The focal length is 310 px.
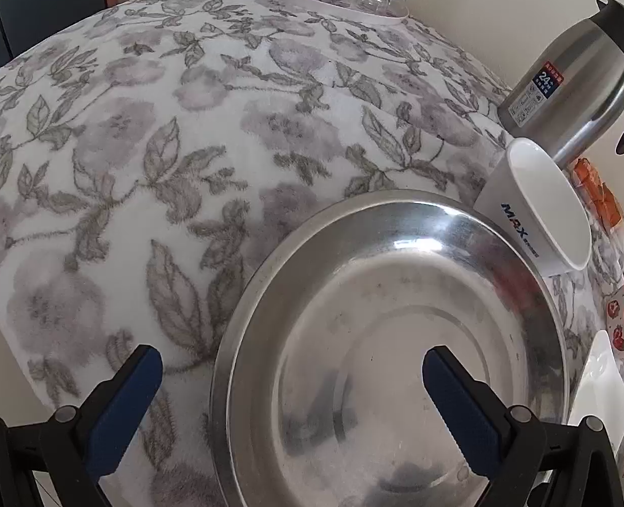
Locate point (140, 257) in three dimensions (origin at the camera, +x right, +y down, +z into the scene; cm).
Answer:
(-9.2, 0.2, 14.9)

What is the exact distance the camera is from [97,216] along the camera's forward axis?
0.492 ft

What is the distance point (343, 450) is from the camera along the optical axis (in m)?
0.136

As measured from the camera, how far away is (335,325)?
164 millimetres

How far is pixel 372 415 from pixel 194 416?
0.092 metres

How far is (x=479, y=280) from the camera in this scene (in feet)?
0.657

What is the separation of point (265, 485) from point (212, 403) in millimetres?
51

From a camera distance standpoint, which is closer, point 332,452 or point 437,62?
point 332,452

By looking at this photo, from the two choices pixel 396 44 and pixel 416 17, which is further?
pixel 416 17

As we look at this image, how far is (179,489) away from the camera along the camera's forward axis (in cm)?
10.6

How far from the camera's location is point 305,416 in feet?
0.457

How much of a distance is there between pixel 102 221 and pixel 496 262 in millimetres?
254

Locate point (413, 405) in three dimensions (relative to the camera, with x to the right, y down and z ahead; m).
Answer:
(0.059, 0.086, 0.156)

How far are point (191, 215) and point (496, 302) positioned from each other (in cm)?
21.5

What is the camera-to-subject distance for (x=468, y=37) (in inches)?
16.33

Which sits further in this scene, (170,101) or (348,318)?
(170,101)

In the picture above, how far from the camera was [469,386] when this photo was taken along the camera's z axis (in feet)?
0.262

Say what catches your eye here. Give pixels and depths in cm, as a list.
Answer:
- flowered cloth (114, 155): 16.9 cm
